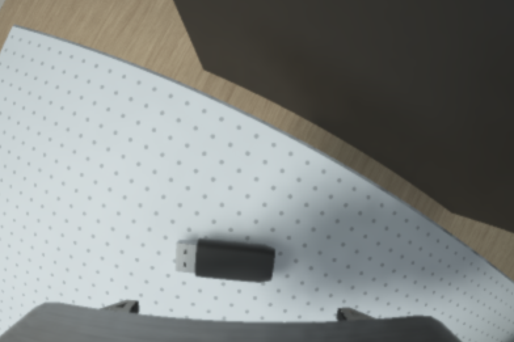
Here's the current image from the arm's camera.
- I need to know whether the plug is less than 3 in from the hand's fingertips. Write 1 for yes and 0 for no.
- 1
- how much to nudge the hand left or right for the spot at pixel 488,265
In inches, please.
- Roughly 6.9 in right for the spot at pixel 488,265.
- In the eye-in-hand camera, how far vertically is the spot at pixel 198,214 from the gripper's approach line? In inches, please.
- Go 1.4 in up.
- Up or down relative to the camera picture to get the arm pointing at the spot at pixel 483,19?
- Up, toward the spot at pixel 483,19.
